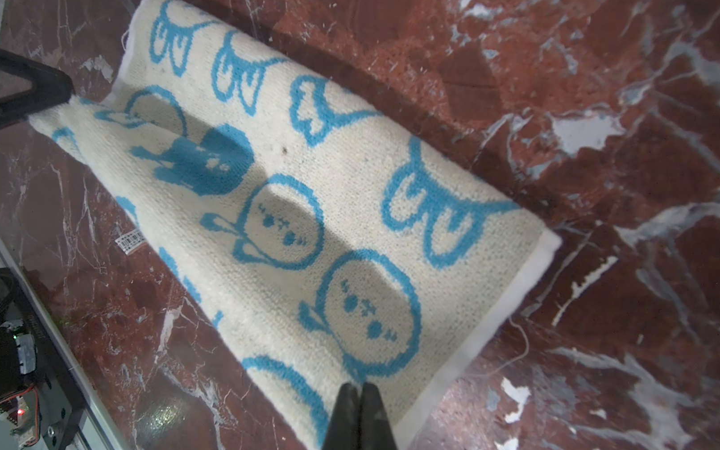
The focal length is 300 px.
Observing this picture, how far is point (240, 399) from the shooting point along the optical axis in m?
0.192

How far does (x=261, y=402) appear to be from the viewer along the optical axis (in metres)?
0.184

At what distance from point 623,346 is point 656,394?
0.056ft

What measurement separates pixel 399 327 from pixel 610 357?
78 millimetres

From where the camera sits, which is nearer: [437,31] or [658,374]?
[658,374]

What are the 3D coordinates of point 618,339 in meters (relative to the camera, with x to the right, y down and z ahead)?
(0.094, 0.039, 0.112)

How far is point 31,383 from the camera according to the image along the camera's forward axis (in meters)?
0.287

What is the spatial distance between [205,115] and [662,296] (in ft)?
0.718

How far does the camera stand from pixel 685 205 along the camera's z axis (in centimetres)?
10.4

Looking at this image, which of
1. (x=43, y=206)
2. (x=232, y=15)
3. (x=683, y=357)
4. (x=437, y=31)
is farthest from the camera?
(x=43, y=206)

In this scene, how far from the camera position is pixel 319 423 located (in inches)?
4.00

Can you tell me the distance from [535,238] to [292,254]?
0.099 meters

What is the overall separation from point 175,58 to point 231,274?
5.22 inches

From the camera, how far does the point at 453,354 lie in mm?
112

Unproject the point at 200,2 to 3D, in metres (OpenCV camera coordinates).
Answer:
(-0.106, -0.138, 0.198)

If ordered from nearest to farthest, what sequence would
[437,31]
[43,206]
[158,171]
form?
[437,31], [158,171], [43,206]

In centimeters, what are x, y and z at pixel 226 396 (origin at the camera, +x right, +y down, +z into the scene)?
(-8.8, 10.5, 19.6)

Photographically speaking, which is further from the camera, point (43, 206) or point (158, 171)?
point (43, 206)

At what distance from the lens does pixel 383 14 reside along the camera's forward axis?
0.479 feet

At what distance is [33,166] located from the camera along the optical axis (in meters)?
0.306

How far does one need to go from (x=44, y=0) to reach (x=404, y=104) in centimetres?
39.0

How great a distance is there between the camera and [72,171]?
10.74 inches
